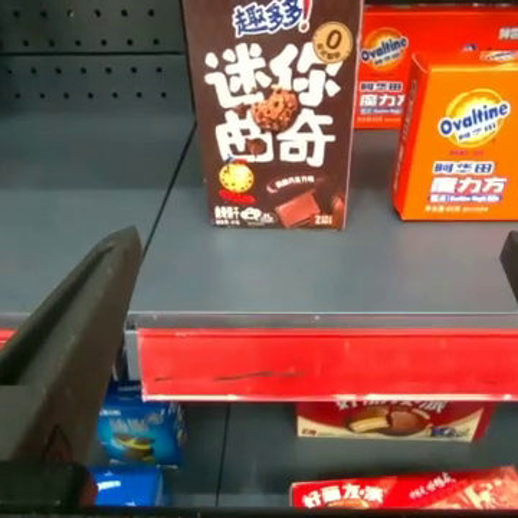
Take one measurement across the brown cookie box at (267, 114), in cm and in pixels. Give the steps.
Real size ~ 8.6 cm
Endpoints: (196, 114), (351, 114)
Apparent size = 351 - 196 = 155 px
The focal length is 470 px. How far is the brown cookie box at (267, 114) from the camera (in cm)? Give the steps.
Distance from the camera = focal length * real size / apparent size = 470 * 8.6 / 155 = 26.1 cm
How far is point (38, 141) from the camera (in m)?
0.414
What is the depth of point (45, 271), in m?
0.281
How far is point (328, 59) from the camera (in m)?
0.243
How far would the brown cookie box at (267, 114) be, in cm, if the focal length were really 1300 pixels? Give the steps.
Distance from the camera = focal length * real size / apparent size = 1300 * 8.6 / 155 = 72.1 cm
